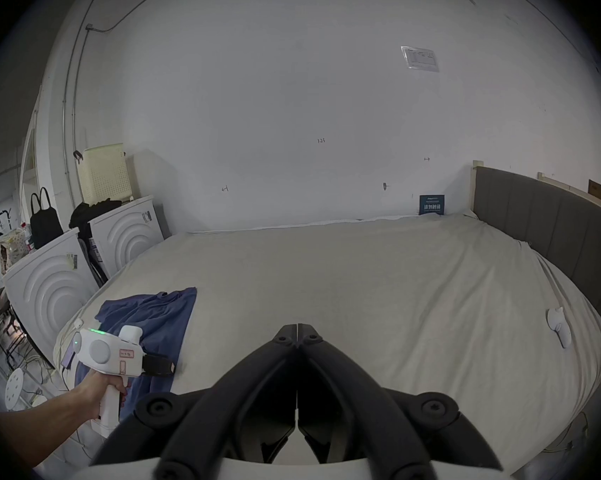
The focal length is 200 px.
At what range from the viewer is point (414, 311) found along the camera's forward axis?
0.417 meters

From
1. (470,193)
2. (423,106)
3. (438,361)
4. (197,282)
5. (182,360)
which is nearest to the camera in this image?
(438,361)

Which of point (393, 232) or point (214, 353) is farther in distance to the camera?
point (393, 232)

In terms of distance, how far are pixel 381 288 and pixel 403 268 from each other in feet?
0.420

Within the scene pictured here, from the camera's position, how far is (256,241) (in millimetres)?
965

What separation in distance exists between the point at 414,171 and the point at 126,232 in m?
1.818

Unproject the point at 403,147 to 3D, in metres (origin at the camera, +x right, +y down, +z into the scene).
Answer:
(0.581, -0.521, 0.963)

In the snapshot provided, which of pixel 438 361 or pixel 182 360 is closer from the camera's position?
pixel 438 361

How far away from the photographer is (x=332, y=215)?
118.4 centimetres

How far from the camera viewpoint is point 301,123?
1.001 meters

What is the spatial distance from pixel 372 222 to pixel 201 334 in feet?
3.003

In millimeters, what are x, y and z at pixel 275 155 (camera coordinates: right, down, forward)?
(-144, -492, 1095)

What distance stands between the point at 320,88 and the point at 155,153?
127.2cm

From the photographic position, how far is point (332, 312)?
0.471m

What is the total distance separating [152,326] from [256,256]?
1.590 feet

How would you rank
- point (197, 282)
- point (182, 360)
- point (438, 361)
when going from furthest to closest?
point (197, 282)
point (182, 360)
point (438, 361)

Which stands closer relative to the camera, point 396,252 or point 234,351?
point 234,351

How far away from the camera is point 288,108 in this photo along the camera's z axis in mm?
972

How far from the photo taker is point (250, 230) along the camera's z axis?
45.09 inches

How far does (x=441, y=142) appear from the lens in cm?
89.7

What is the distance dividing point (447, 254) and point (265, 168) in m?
1.027

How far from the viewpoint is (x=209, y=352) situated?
0.384 m

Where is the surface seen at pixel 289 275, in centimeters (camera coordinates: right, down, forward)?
(-3.6, 11.7, 64.8)
